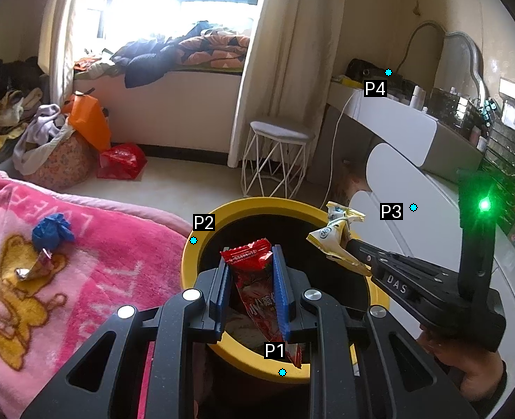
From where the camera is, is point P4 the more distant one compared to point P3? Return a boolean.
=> true
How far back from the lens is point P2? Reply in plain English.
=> Measured from the camera, point P2 is 239 millimeters away.
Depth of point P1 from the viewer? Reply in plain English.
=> The camera is separated from point P1 by 141 millimeters.
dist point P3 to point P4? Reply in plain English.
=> Between point P3 and point P4, the distance is 921 millimeters.
